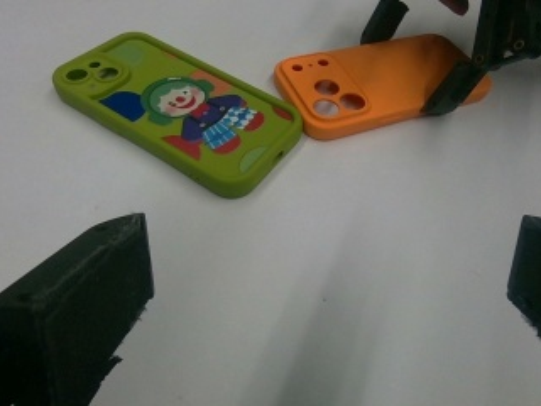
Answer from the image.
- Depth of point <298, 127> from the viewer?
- Seen from the camera, point <298, 127> lies at a depth of 21.7 centimeters.
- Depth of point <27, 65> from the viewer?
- Seen from the camera, point <27, 65> lies at a depth of 25.6 centimeters.
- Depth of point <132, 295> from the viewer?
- Seen from the camera, point <132, 295> lies at a depth of 8.0 centimeters.
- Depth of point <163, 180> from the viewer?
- Seen from the camera, point <163, 180> lies at a depth of 20.5 centimeters.
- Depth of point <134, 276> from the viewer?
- Seen from the camera, point <134, 276> lies at a depth of 8.0 centimeters.
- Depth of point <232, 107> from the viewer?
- Seen from the camera, point <232, 107> lies at a depth of 22.5 centimeters.
